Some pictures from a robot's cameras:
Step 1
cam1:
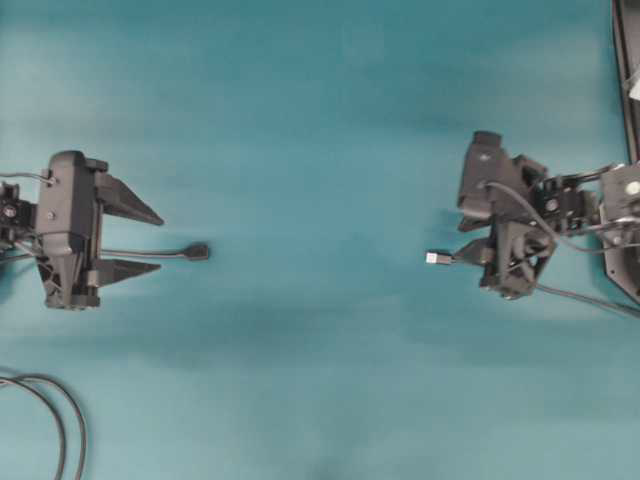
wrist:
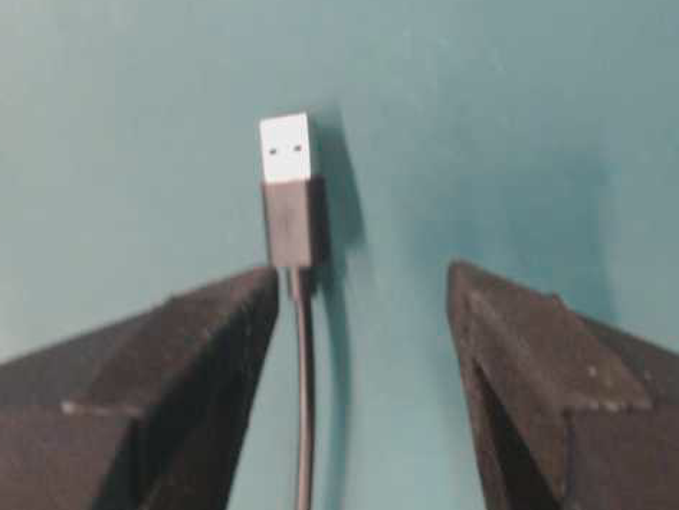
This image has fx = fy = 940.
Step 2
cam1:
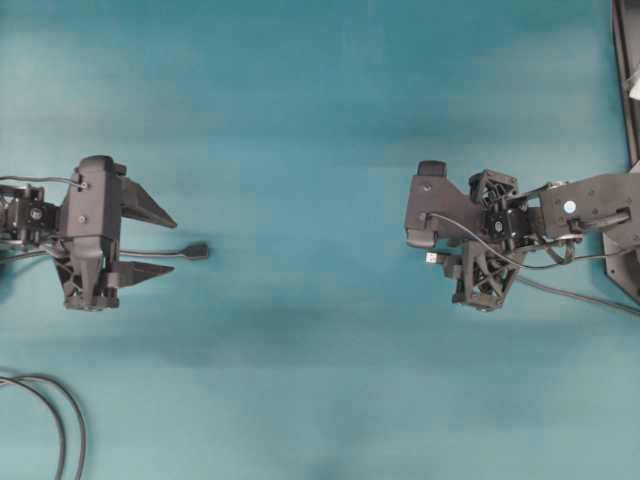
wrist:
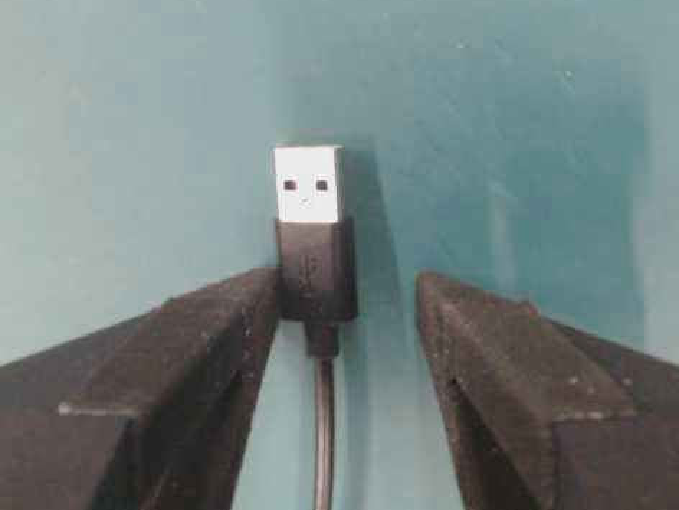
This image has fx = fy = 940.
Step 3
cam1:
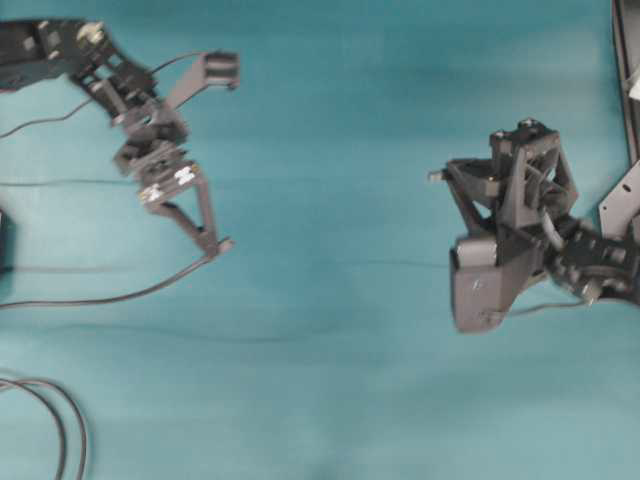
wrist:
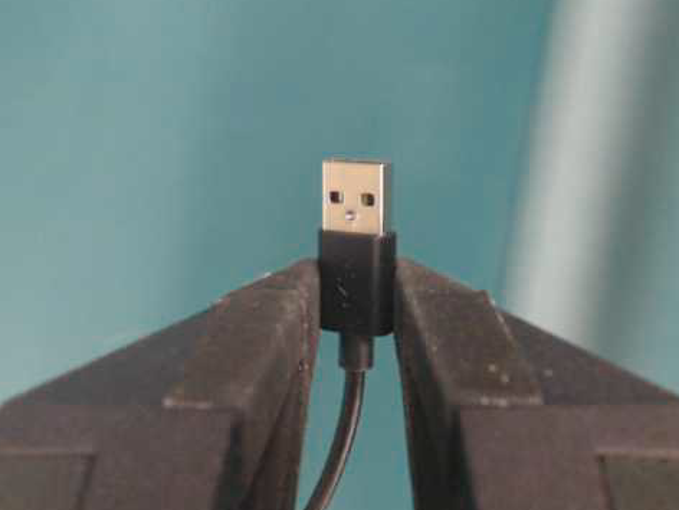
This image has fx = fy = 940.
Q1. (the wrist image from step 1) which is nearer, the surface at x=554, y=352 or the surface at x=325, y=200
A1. surface at x=554, y=352

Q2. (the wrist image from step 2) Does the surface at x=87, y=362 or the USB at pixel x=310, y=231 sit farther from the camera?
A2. USB at pixel x=310, y=231

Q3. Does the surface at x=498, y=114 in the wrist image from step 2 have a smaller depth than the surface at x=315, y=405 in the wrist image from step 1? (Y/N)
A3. Y

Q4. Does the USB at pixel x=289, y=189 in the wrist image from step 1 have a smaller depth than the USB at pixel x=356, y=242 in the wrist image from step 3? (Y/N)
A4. N

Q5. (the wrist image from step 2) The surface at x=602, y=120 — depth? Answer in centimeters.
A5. 15.6

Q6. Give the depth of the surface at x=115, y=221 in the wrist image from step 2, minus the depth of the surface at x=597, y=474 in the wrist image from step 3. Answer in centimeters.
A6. 9.4

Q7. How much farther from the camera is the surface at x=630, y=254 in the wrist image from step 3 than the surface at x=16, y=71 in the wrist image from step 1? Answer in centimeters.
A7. 22.1

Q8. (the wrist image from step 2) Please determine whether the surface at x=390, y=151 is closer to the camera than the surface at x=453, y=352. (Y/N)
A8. N

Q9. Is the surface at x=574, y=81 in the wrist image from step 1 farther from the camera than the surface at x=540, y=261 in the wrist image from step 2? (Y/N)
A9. Y

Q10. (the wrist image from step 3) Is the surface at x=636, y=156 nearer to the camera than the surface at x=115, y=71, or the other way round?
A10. surface at x=115, y=71

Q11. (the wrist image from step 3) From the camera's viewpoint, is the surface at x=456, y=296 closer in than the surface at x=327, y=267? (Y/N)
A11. Y

